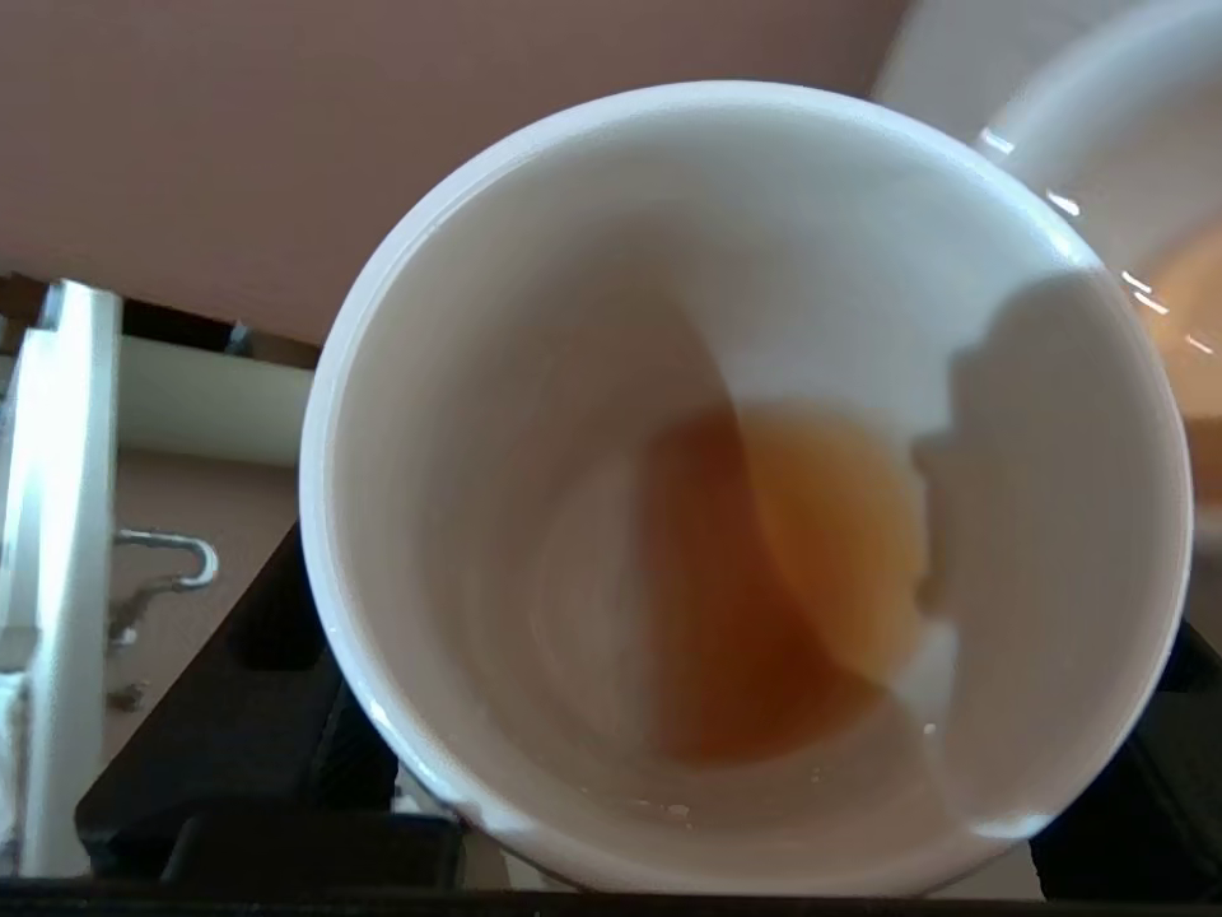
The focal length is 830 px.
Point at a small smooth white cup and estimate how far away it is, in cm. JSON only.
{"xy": [718, 237], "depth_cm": 10.4}
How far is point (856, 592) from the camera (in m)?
0.127
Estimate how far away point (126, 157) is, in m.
0.332
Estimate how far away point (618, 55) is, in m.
0.354
